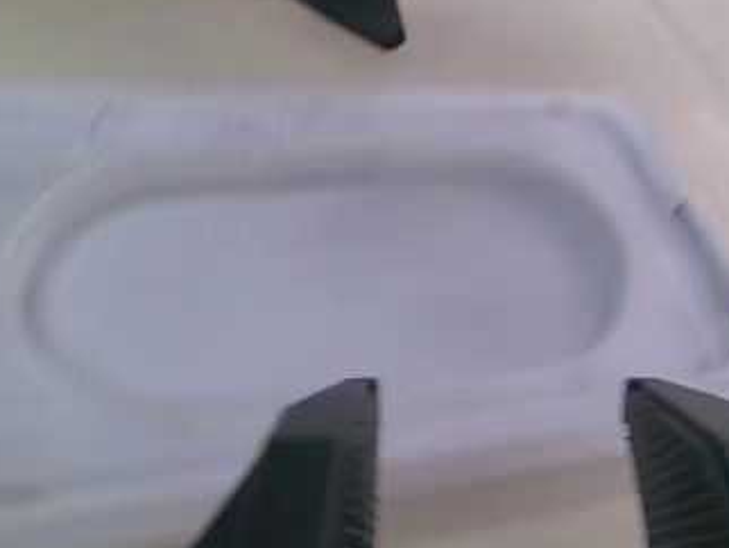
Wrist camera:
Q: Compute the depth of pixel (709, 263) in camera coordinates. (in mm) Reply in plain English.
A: The z-distance from the camera to pixel (709, 263) is 241 mm.
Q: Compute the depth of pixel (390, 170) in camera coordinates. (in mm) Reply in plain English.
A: The z-distance from the camera to pixel (390, 170) is 232 mm.
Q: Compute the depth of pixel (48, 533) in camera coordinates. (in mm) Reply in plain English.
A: The z-distance from the camera to pixel (48, 533) is 149 mm.
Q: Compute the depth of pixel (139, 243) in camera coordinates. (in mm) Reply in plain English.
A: The z-distance from the camera to pixel (139, 243) is 197 mm.
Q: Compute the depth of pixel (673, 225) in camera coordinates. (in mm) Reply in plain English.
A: The z-distance from the camera to pixel (673, 225) is 247 mm.
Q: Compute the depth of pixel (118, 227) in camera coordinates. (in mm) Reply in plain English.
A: The z-distance from the camera to pixel (118, 227) is 198 mm.
